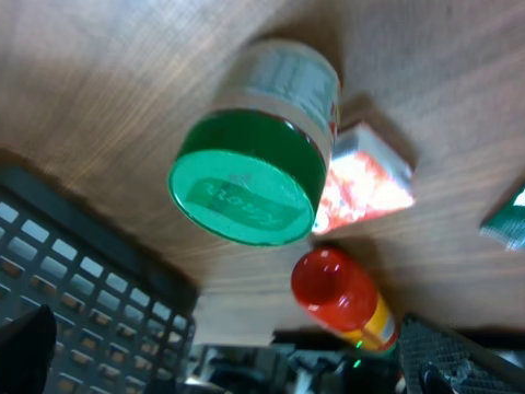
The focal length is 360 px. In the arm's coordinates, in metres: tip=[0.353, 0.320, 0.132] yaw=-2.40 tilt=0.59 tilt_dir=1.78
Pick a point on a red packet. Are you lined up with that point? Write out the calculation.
Red packet: pixel (366, 192)
Where the gripper would land: (287, 147)
Gap right in the picture ≈ 0.045 m
Gap up in the picture ≈ -0.065 m
Picture right, in the arm's axes = (cos(yaw), sin(yaw)) = (cos(-2.40), sin(-2.40)) = (-0.737, -0.675)
Picture up, in the arm's axes = (-sin(yaw), cos(yaw)) = (0.675, -0.737)
Move = gap right × picture right + gap up × picture up = 0.045 × (-0.737, -0.675) + (-0.065) × (0.675, -0.737) = (-0.077, 0.018) m
New position = tip + move = (0.353, 0.320) + (-0.077, 0.018) = (0.276, 0.338) m
Length of the move = √((-0.077)² + 0.018²) = 0.079 m
Lined up (within 0.02 m)? 0.079 ≥ 0.02, so no
